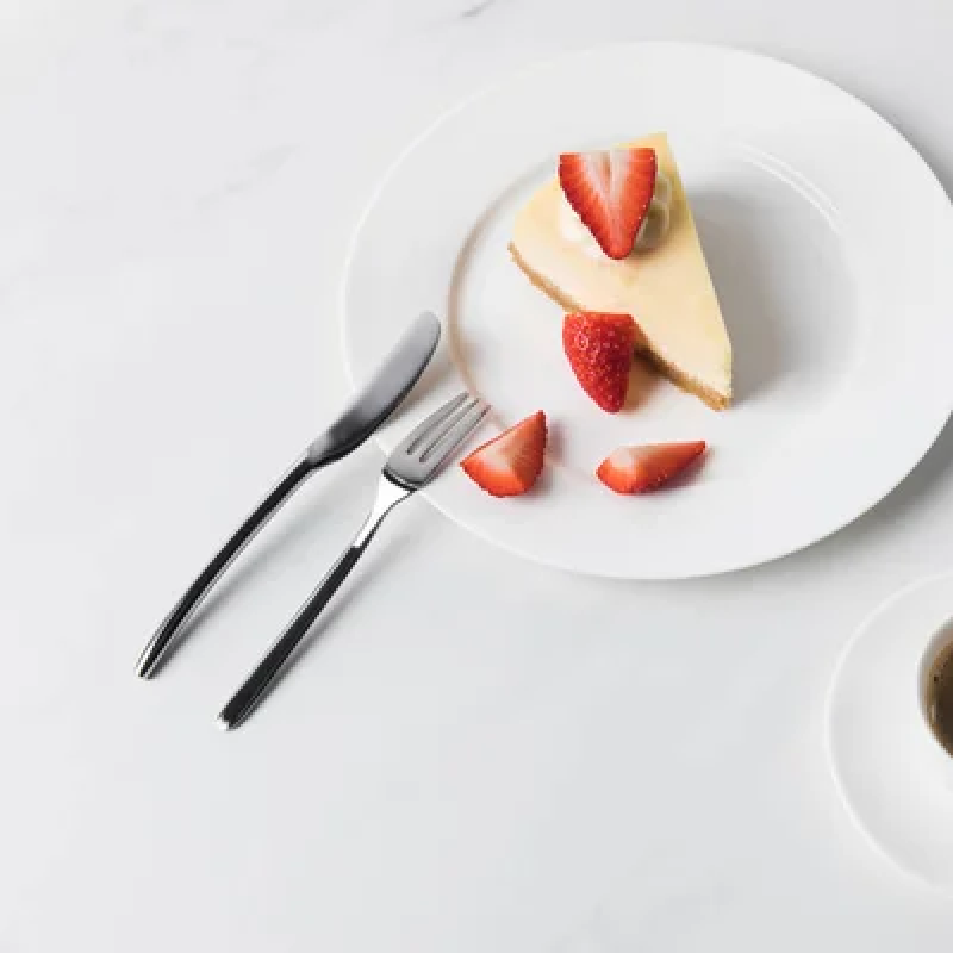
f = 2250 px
How far off is the strawberry slice at <611, 194> from whoever took this picture? Answer in cm. A rough figure will do. Just the number. Answer: 91
How far apart are the white plate at <782, 287> and the strawberry slice at <611, 194> in real space, point to point? Answer in cm. A rough figure will do. Just the number. Answer: 8
Is the white plate at <782, 287> nearer than 60 centimeters to the camera or not? Answer: no
Tell me the distance from the viewpoint to the fork. Answer in cm. A rough figure will do. Just the number. Answer: 87
What's the depth to the knife? Answer in cm. A rough figure will do. Just the number. Answer: 88
Depth to the slice of cheesecake at <637, 277>, please. Answer in cm. A rough figure will do. Just the number. Answer: 92
What's the depth of the spot at <275, 589> in this frame? Answer in cm. A rough figure will do. Just the number. Answer: 87
I want to know how far the spot at <684, 806> is from the camera. Answer in cm. A rough figure will do. Just the number. Answer: 83
